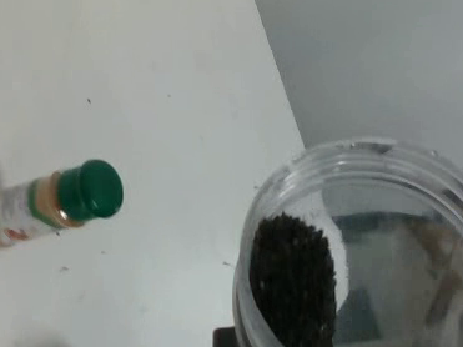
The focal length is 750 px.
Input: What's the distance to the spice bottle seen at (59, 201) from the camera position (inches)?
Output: Depth: 18.0 inches.
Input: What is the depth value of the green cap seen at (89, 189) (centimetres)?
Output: About 44.7 centimetres from the camera.
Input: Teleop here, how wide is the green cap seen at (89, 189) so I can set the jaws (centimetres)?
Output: About 4.0 centimetres, judging by the image.
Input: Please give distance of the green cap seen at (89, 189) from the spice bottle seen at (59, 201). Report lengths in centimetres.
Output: About 2.3 centimetres.
